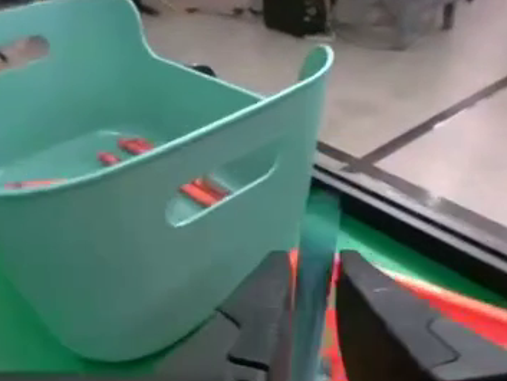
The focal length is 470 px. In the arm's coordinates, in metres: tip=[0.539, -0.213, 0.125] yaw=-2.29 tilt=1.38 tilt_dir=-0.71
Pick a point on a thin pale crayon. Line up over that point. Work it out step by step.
Thin pale crayon: at (313, 288)
Where the gripper would land: (323, 277)
Gap right in the picture ≈ -0.003 m
Gap up in the picture ≈ -0.006 m
Picture right, in the arm's axes = (cos(yaw), sin(yaw)) = (cos(-2.29), sin(-2.29)) = (-0.659, -0.752)
Picture up, in the arm's axes = (-sin(yaw), cos(yaw)) = (0.752, -0.659)
Move = gap right × picture right + gap up × picture up = -0.003 × (-0.659, -0.752) + (-0.006) × (0.752, -0.659) = (-0.003, 0.006) m
Goal = tip + move = (0.539, -0.213) + (-0.003, 0.006) = (0.536, -0.207) m
Distance to move = √((-0.003)² + 0.006²) = 0.007 m
Already lined up (within 0.02 m)? 0.007 < 0.02, so yes
